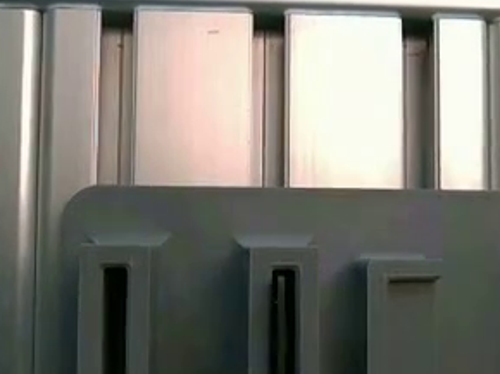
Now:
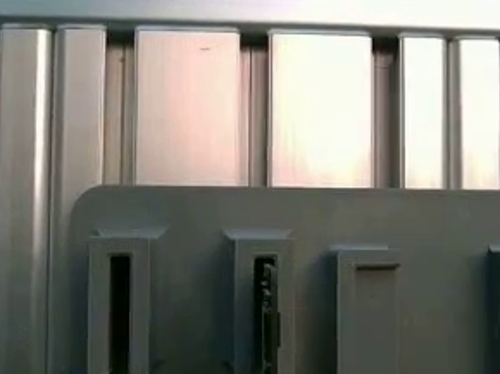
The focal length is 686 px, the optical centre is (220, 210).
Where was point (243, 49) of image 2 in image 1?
[257, 32]
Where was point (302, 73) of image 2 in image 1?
[324, 59]
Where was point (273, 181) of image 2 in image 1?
[290, 182]
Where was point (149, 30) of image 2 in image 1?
[150, 10]
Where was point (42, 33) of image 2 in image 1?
[29, 14]
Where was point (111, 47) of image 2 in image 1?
[107, 30]
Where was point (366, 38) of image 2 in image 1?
[396, 20]
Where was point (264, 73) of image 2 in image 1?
[280, 59]
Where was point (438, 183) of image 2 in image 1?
[479, 184]
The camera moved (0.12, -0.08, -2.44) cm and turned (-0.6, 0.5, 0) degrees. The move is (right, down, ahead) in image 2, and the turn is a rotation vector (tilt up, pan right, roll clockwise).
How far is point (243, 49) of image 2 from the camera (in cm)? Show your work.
Same point in image 1: (257, 32)
Lens distortion: small
Without the rotation = (257, 32) rotated by (0.6, -0.5, 0) degrees = (251, 24)
Parallax in y = 24 - 49 = -25 px
Pixels from centre = 24 - 210 = -186 px
Depth = (focal length * move down - pixels from centre * move ahead) / parallax = (686 * (-0.08) - (-186) * (-2.44)) / (-25) = (-54.88 - 453.84) / (-25) = -508.72 / (-25) = 20.3 cm
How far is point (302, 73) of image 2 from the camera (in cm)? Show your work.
Same point in image 1: (324, 59)
Lens distortion: small
Without the rotation = (324, 59) rotated by (0.6, -0.5, 0) degrees = (318, 52)
Parallax in y = 52 - 73 = -21 px
Pixels from centre = 52 - 210 = -158 px
Depth = (focal length * move down - pixels from centre * move ahead) / parallax = (686 * (-0.08) - (-158) * (-2.44)) / (-21) = (-54.88 - 385.52) / (-21) = -440.4 / (-21) = 21.0 cm
